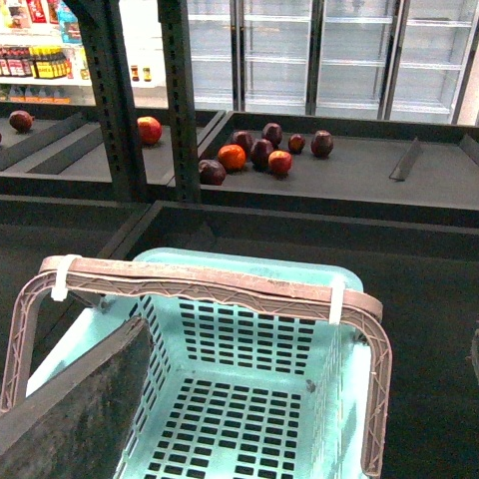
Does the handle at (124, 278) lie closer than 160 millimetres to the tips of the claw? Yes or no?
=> no
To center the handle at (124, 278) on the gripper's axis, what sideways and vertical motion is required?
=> 117 millimetres left, then 97 millimetres down
